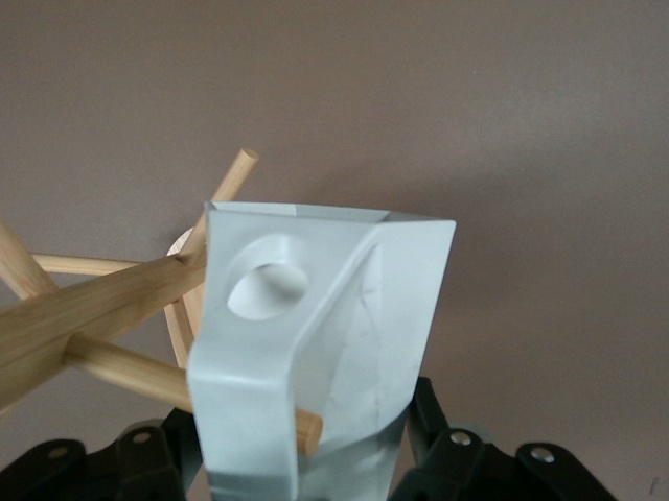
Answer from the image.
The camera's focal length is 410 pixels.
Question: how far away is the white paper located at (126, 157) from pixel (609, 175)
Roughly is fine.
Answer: no white paper in view

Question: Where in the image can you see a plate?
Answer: plate not found

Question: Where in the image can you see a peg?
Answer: (158, 372)

